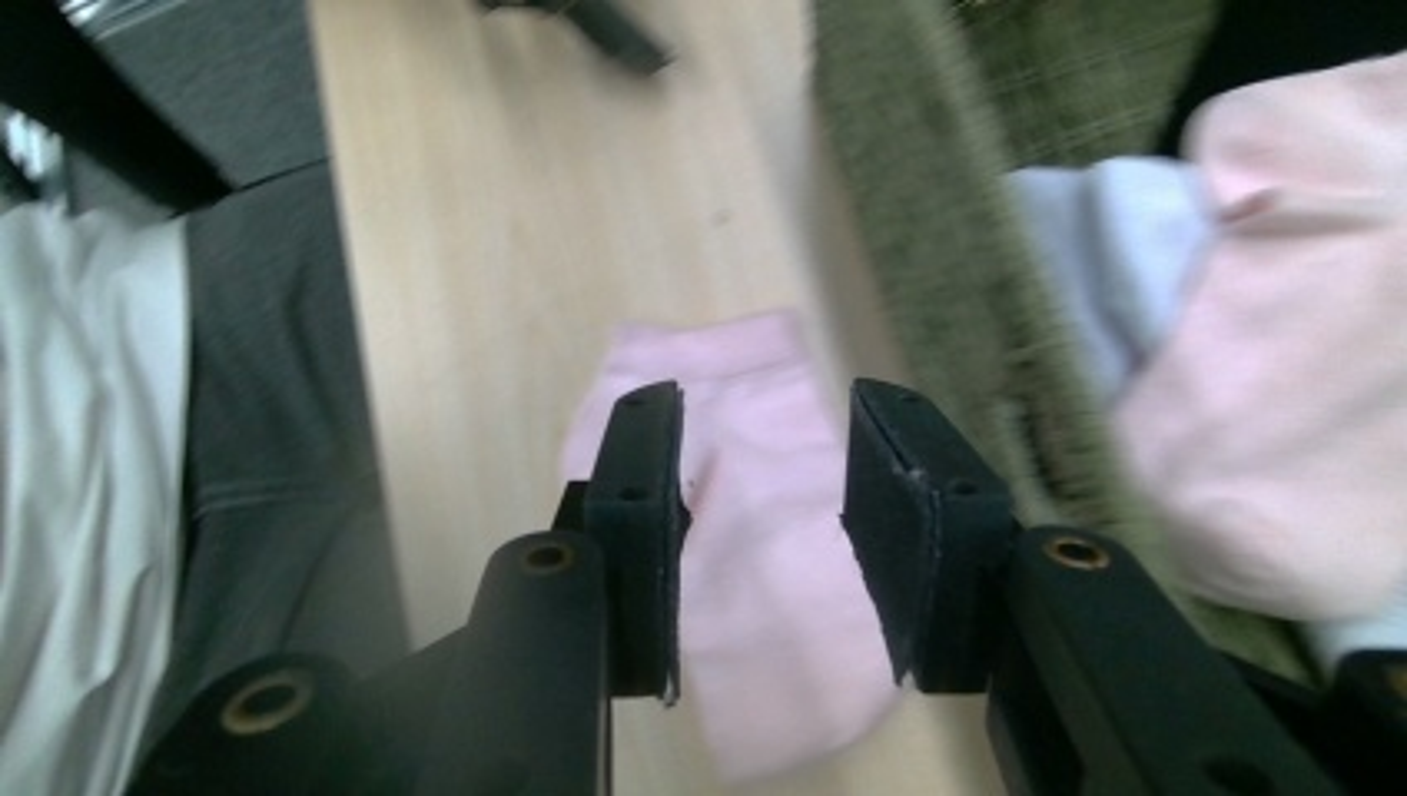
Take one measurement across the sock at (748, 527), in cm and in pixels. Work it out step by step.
Real size ≈ 15.5 cm
Opposite edges: (645, 328), (857, 738)
Apparent size = √((857 - 645)² + (738 - 328)²) = 462 px
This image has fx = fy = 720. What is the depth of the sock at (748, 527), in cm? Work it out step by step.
Distance = focal length × real size / apparent size = 720 × 15.5 / 462 = 24.2 cm
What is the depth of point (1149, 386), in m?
0.200
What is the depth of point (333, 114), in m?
0.309
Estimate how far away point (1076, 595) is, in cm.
6.4
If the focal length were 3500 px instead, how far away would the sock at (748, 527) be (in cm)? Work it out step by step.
Distance = focal length × real size / apparent size = 3500 × 15.5 / 462 = 117.4 cm
